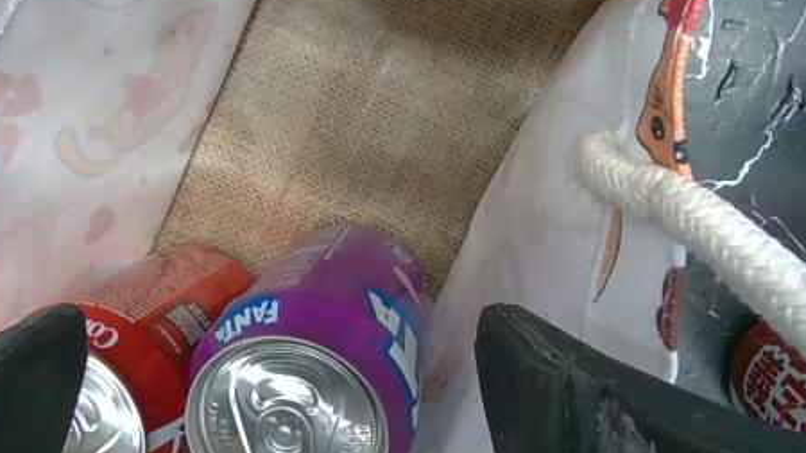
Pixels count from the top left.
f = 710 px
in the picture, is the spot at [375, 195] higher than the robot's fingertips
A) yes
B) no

A

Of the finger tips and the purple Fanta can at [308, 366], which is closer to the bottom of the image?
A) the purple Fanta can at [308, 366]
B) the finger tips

A

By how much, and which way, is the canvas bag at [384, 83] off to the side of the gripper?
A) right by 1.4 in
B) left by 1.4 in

A

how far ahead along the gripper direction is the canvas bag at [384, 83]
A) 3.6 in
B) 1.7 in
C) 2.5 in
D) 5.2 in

D

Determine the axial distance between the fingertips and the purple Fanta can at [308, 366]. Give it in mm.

5 mm

